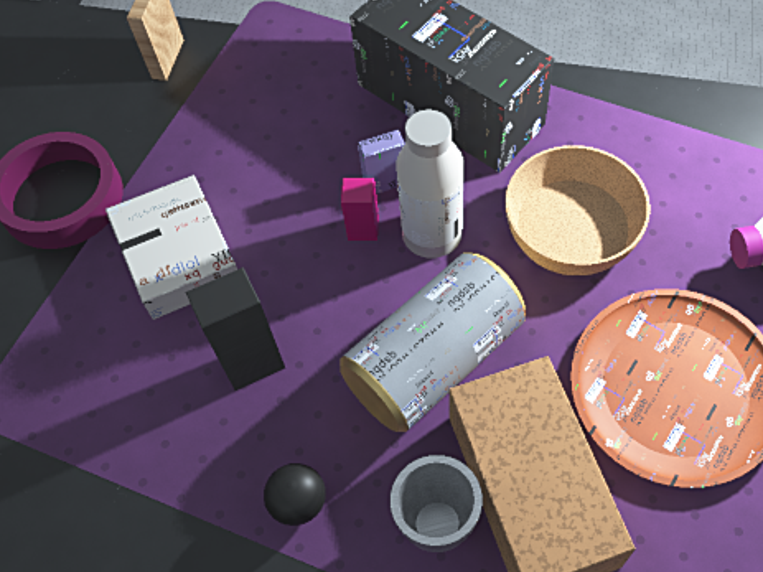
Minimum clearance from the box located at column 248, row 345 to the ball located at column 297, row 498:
7.5 centimetres
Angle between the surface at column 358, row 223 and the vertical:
0 deg
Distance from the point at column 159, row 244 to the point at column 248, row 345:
12.9 centimetres
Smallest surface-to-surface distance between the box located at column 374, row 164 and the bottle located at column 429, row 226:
2.7 centimetres
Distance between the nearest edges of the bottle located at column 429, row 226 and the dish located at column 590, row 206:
3.3 centimetres
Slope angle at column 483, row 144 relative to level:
90 deg
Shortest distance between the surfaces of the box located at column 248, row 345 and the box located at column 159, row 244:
5.2 centimetres
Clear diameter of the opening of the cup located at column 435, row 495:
4.6 centimetres
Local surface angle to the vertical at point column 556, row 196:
90 deg
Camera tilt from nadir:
30 deg
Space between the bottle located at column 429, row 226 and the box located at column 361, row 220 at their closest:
1.9 centimetres
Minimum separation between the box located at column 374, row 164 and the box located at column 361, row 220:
2.0 centimetres
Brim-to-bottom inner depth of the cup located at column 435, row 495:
5.5 centimetres
